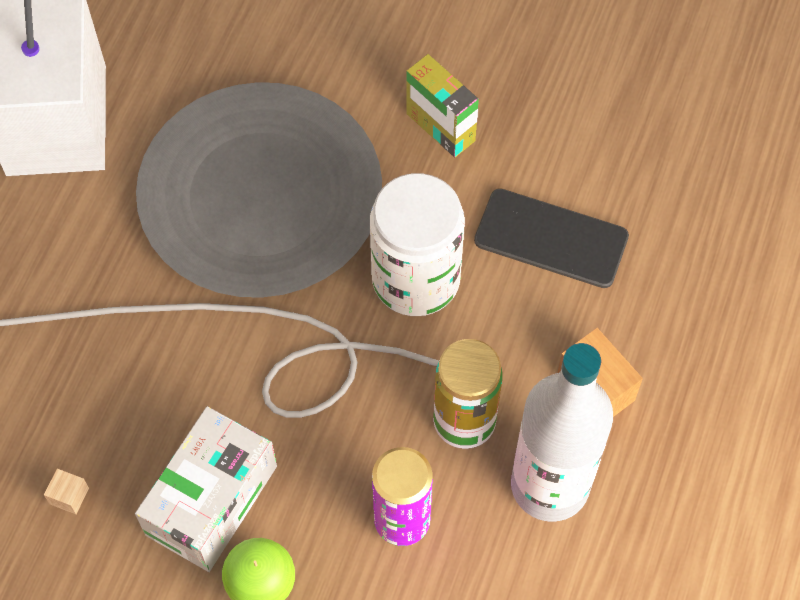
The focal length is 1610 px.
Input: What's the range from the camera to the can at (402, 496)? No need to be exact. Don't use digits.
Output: Five feet.
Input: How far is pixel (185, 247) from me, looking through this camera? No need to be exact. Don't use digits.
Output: Five feet.
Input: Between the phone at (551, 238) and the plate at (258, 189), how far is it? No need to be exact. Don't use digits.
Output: One foot.
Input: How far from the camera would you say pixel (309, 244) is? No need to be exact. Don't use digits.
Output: Five feet.
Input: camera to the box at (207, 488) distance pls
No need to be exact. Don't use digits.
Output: Five feet.
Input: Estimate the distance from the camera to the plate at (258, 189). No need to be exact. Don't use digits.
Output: Six feet.
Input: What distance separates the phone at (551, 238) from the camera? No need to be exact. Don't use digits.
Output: Five feet.
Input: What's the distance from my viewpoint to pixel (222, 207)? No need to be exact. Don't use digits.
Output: Five feet.
